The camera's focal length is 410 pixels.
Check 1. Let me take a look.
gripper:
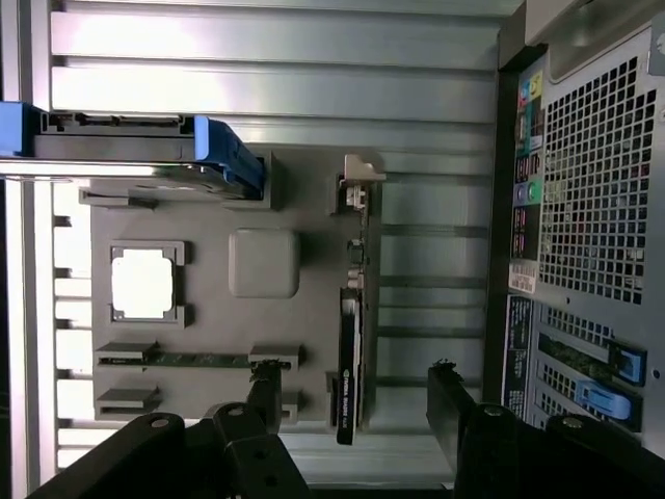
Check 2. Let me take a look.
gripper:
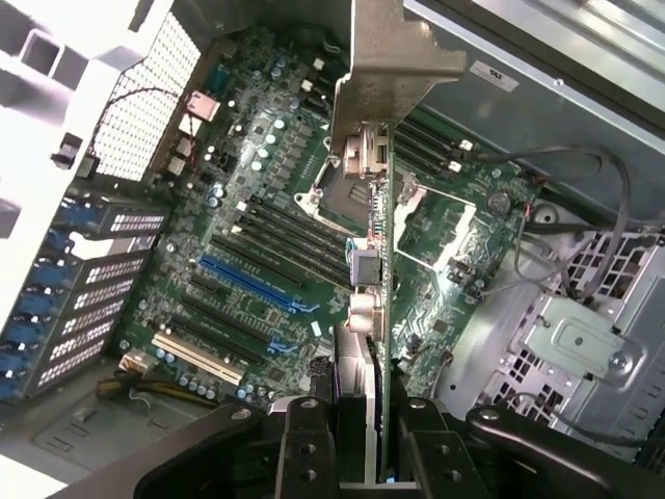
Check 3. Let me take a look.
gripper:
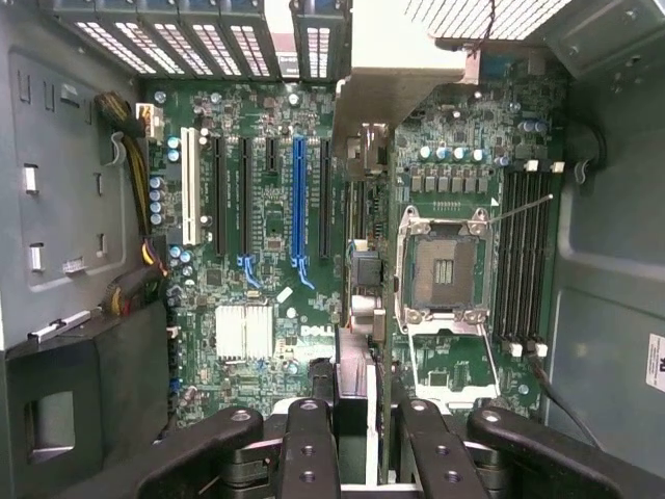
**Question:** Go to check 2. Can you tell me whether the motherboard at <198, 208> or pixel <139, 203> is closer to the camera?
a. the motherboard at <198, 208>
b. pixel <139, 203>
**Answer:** b

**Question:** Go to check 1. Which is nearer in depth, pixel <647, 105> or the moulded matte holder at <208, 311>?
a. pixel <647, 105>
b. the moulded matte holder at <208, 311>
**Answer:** a

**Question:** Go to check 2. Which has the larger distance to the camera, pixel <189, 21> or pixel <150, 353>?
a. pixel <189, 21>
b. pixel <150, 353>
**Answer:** b

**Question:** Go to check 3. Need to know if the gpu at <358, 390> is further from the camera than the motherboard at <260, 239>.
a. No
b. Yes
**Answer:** a

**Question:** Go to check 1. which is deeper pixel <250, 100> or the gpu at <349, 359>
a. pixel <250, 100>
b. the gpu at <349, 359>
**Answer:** a

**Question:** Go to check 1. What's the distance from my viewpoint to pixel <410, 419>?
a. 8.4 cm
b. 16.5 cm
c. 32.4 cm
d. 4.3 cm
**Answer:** c

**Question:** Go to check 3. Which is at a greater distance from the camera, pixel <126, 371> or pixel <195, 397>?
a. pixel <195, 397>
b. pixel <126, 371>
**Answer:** a

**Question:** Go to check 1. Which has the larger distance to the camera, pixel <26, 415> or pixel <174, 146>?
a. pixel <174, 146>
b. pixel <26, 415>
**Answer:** b

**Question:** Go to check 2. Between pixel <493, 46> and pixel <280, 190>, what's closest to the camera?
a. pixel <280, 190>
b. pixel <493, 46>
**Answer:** b

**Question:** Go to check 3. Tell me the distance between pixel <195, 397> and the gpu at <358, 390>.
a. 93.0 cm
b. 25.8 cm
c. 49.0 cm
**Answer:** b

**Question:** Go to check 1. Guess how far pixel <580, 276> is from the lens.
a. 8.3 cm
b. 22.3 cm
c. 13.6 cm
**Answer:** b

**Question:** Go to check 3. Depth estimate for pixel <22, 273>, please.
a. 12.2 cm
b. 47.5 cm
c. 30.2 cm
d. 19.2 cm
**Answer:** d

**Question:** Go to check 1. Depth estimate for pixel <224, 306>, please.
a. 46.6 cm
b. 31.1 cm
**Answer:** b

